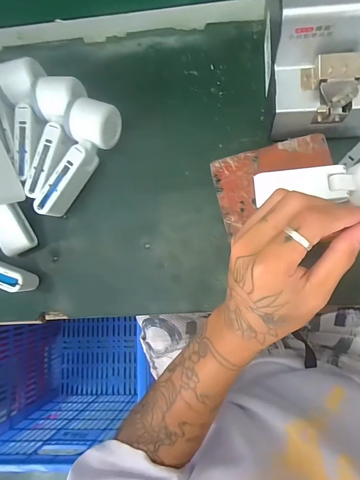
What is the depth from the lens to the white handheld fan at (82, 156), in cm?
40.0
